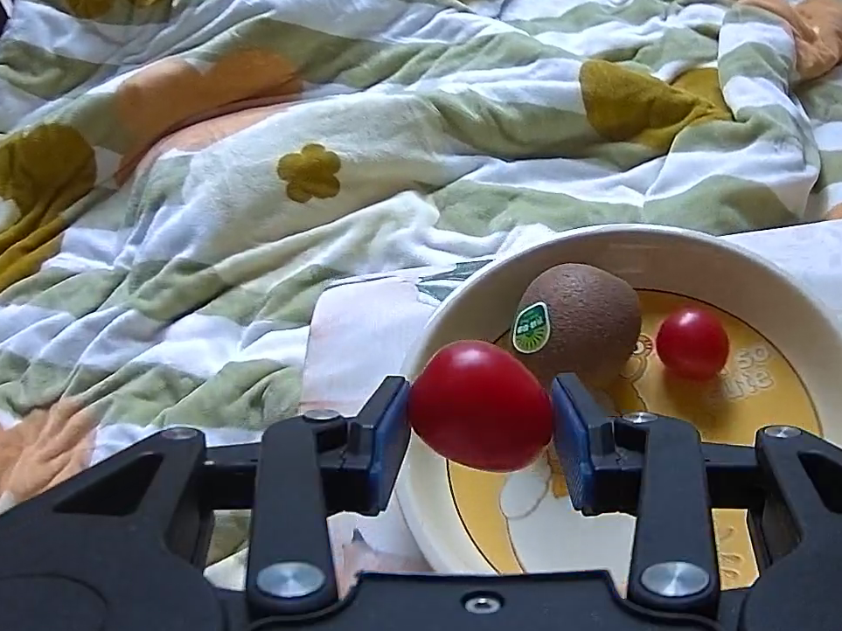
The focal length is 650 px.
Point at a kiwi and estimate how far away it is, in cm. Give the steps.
Location: (576, 321)
Opposite edges: (519, 306), (633, 350)
Size in the image = √((633 - 519)² + (350 - 306)²) = 122 px
True size ≈ 4.8 cm
Distance from the camera = focal length · true size / size in the image = 650 · 4.8 / 122 = 25.6 cm
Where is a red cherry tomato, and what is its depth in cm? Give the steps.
Location: (692, 344)
Opposite edges: (677, 376), (709, 312)
Size in the image = √((709 - 677)² + (376 - 312)²) = 72 px
True size ≈ 2.9 cm
Distance from the camera = focal length · true size / size in the image = 650 · 2.9 / 72 = 26.2 cm
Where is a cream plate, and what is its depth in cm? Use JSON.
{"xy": [789, 368], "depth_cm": 26.1}
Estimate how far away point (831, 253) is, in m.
0.32
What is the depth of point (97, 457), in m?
0.45
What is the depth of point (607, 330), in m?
0.24
